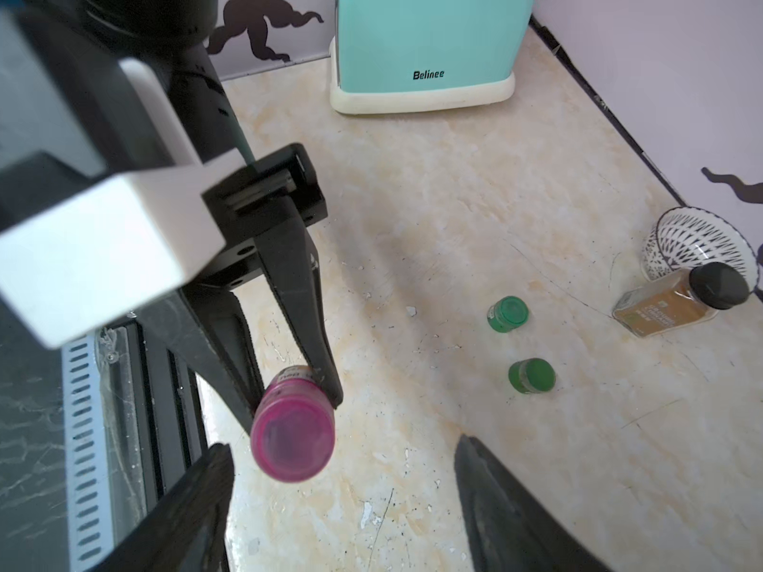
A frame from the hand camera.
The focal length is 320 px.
farther from camera: the lid @ [717, 282] or the magenta paint jar @ [294, 413]?
the lid
How wide does the hand have to open to take the magenta paint jar @ [294, 413] (cm)? Roughly is fine.
about 3 centimetres
Say the depth of the green jar @ [508, 314]. Report lengths in cm. Roughly is fine.
about 36 centimetres
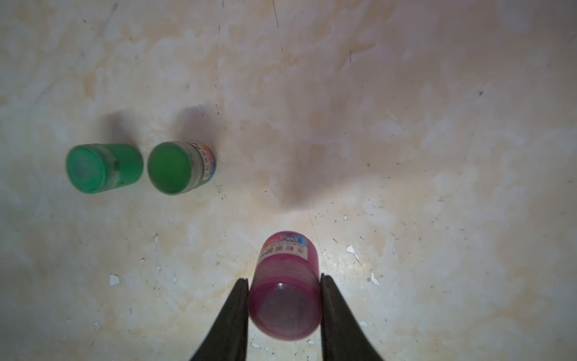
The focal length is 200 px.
farther from camera: the green jar @ [103, 167] or the magenta paint jar @ [285, 309]?
the green jar
How wide does the hand have to open to take the lid @ [171, 163] (cm)? Roughly is fine.
about 3 centimetres
Say the depth of the lid @ [171, 163]. Report lengths in cm. Roughly is fine.
about 13 centimetres
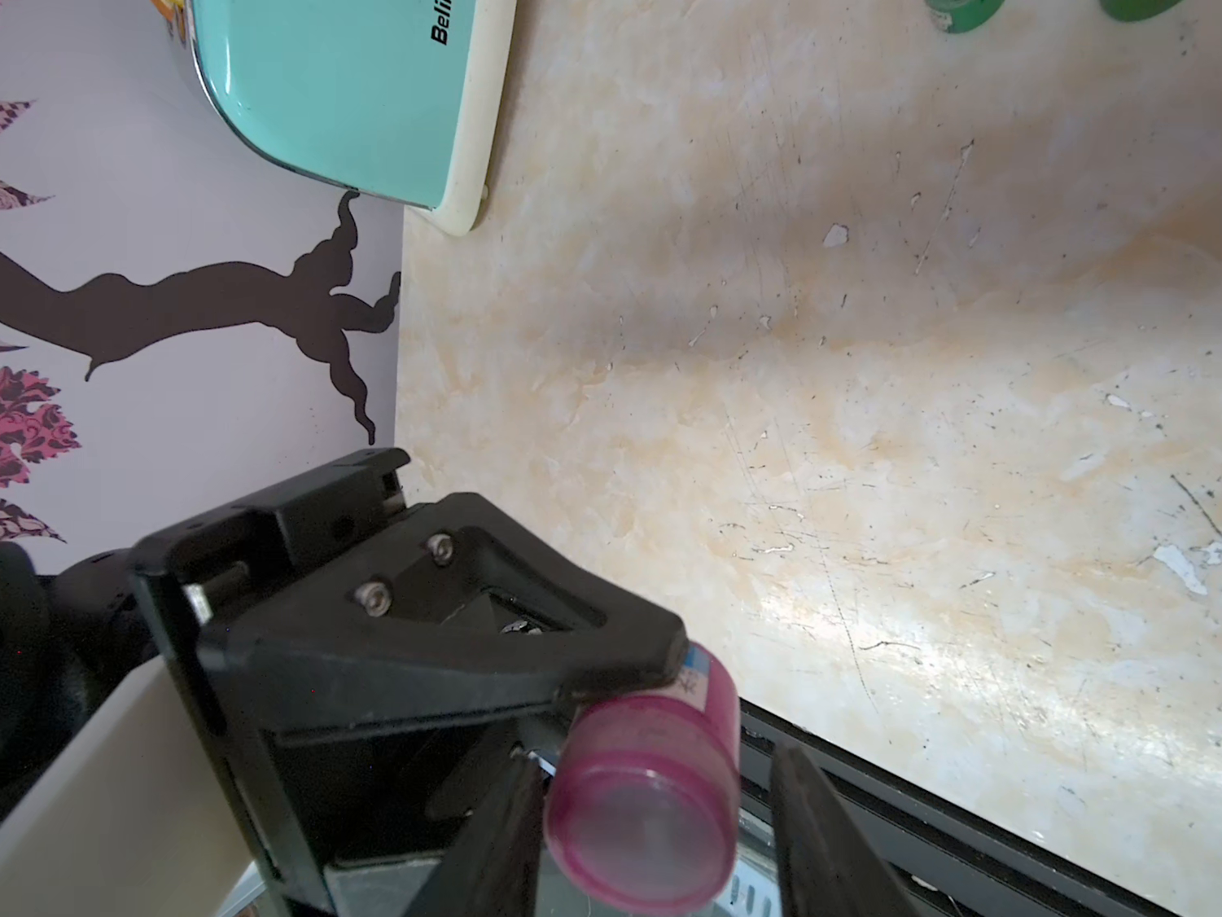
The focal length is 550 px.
Say the depth of the magenta paint jar. Report lengths in cm. Roughly is fine.
about 9 centimetres
